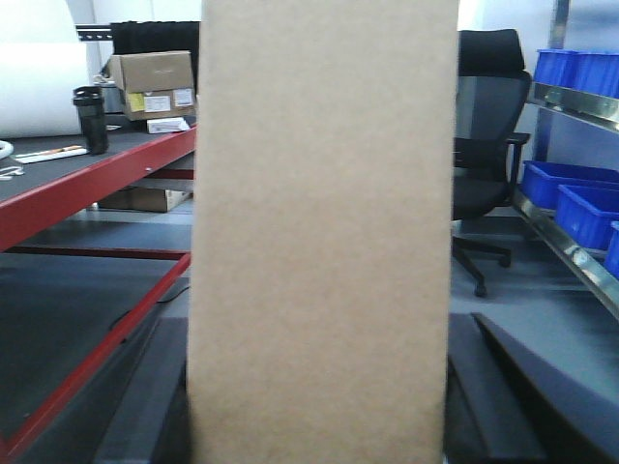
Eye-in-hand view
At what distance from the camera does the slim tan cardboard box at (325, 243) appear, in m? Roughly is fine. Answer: 0.08 m
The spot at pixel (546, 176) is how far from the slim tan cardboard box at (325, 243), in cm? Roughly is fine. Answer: 235 cm
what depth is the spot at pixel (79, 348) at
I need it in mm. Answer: 1832 mm
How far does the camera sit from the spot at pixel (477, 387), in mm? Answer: 79 mm
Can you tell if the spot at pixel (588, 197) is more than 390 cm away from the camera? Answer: no
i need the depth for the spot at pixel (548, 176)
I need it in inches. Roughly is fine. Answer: 85 in
